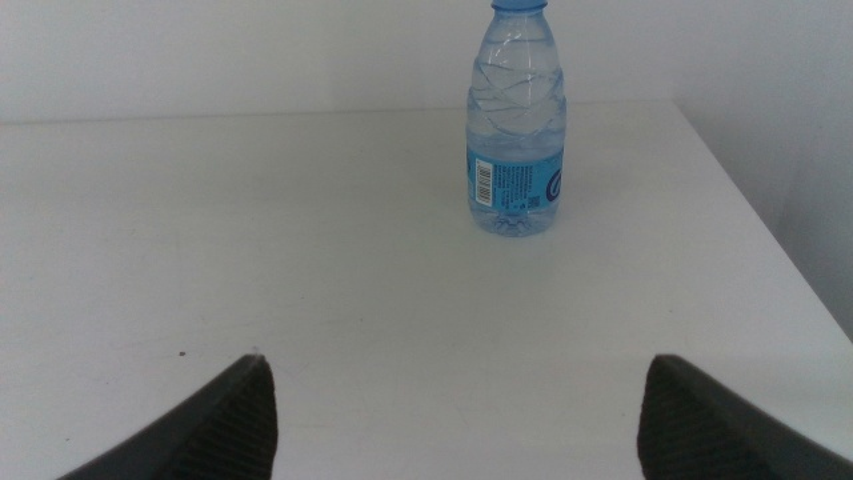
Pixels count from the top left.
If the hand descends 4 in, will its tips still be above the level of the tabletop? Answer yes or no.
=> Yes
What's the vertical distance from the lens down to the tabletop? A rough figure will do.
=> 10 in
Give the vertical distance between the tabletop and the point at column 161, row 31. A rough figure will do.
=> 3 in
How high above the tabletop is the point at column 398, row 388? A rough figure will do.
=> 0 in
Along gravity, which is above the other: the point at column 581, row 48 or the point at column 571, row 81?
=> The point at column 581, row 48
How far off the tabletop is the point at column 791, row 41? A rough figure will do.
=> 2 in
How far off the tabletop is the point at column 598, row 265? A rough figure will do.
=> 0 in
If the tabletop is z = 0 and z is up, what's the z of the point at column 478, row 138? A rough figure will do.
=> 3 in
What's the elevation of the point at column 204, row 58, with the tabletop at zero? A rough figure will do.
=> 2 in
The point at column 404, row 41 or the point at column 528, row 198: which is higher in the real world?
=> The point at column 404, row 41
